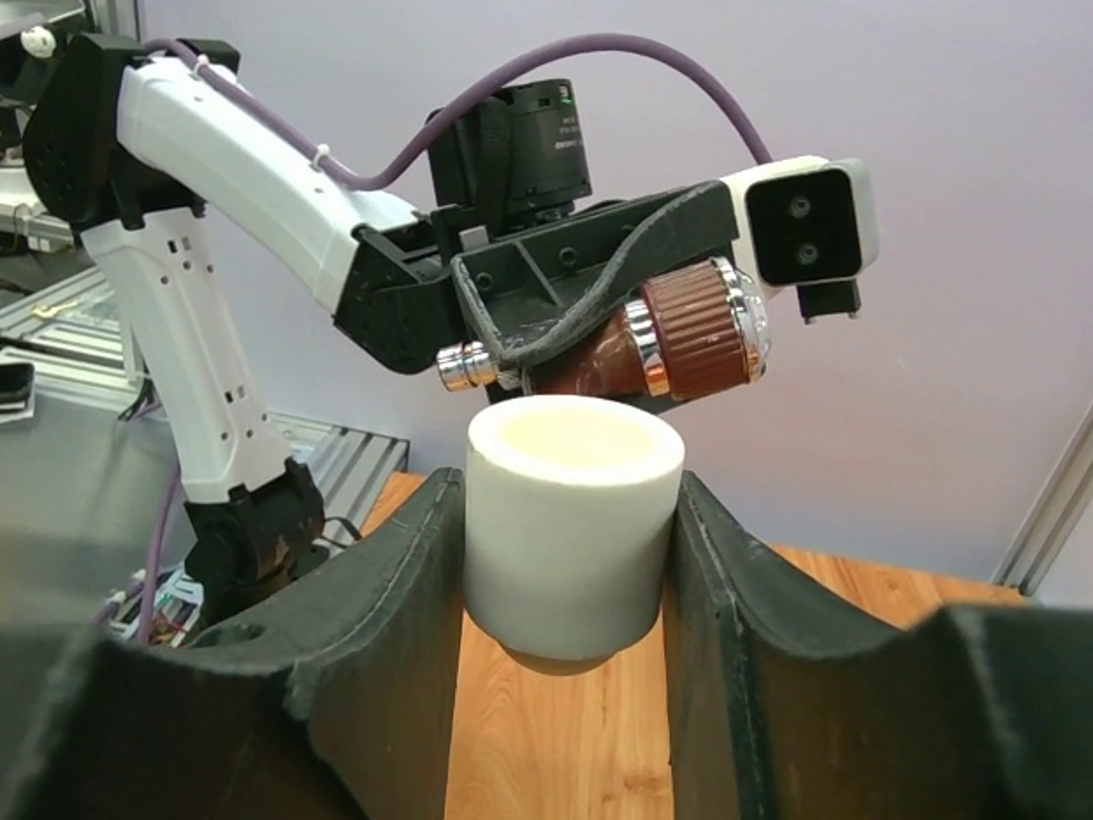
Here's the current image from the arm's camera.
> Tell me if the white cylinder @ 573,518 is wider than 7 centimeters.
Nope.
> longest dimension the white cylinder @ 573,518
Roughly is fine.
4 centimeters.
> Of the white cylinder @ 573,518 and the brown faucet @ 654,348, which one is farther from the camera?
The brown faucet.
